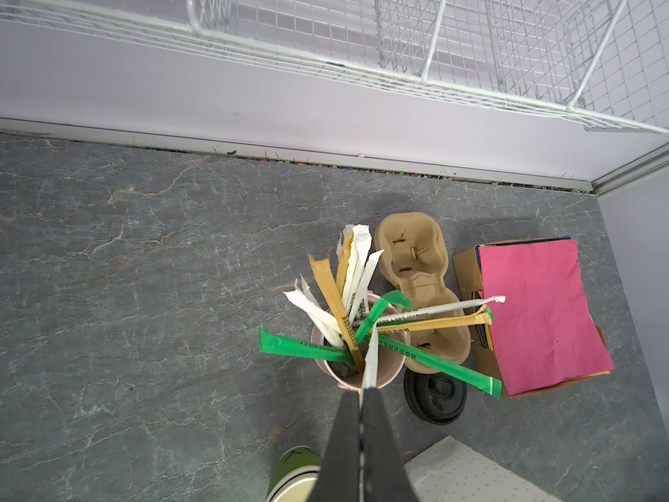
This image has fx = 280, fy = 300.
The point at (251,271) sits 40.8 cm from the camera.
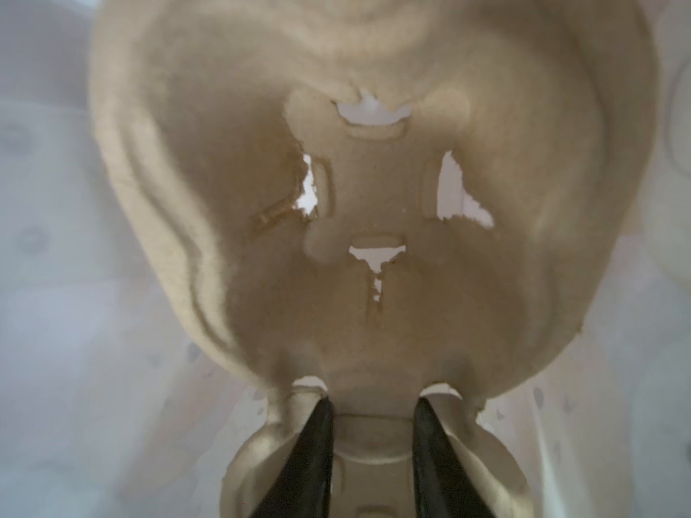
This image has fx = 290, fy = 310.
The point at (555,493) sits 24.4 cm from the camera.
